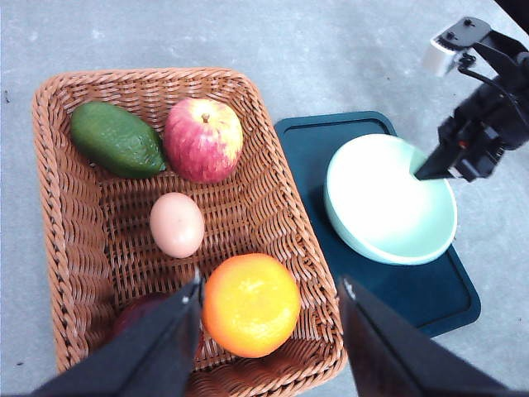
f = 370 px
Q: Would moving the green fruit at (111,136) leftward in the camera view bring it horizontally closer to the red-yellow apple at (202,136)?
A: No.
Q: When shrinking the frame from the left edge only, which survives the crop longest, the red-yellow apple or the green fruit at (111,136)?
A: The red-yellow apple.
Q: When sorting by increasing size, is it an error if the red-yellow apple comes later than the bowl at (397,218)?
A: Yes.
